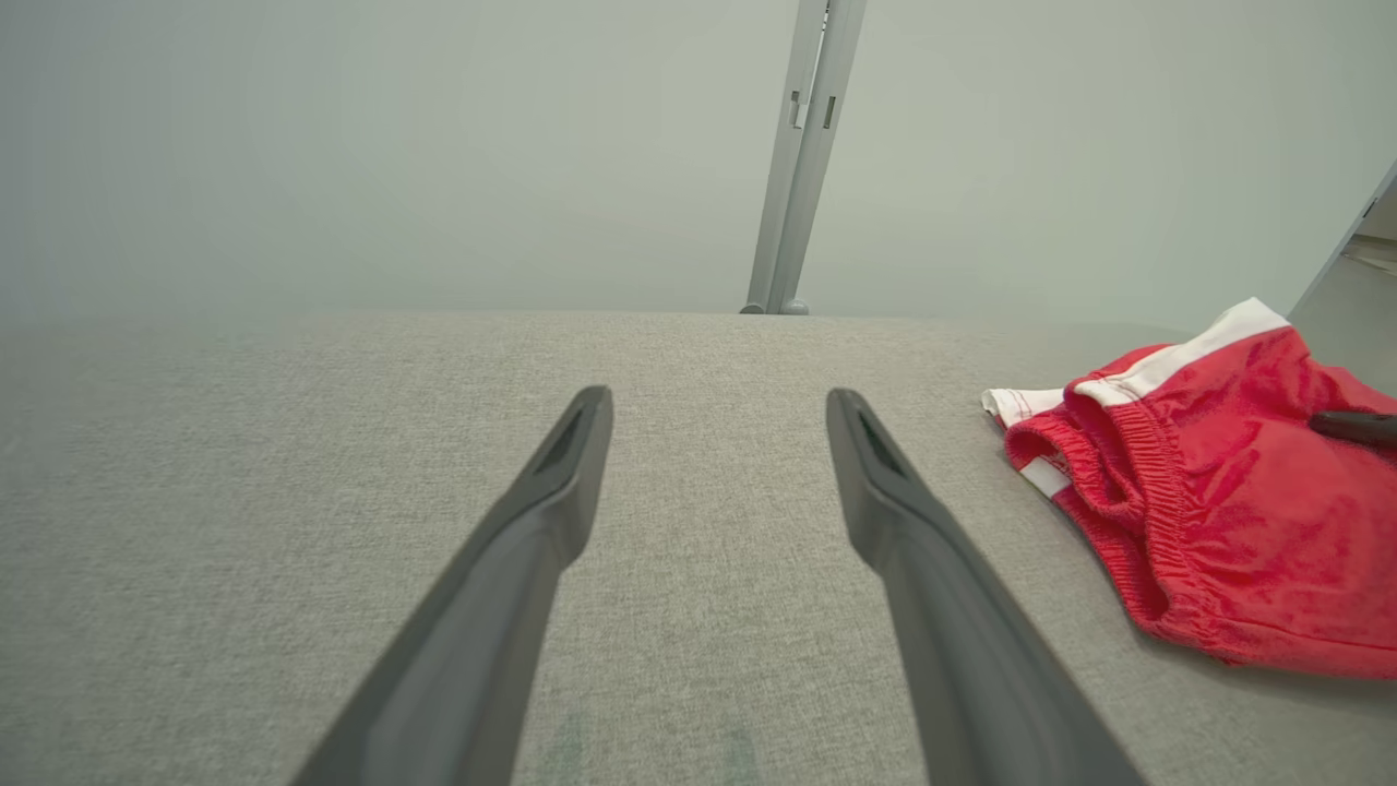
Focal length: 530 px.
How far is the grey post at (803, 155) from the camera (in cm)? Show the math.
Actual span ≈ 7.1 cm
Edge pixels: (774, 150), (829, 161)
Span in pixels = √((829 − 774)² + (161 − 150)²) = 56 px
Distance = focal length × actual span / span in pixels = 530 × 7.1 / 56 = 67.2 cm
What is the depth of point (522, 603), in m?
0.07
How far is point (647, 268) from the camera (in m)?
0.68
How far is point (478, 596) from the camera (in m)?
0.06
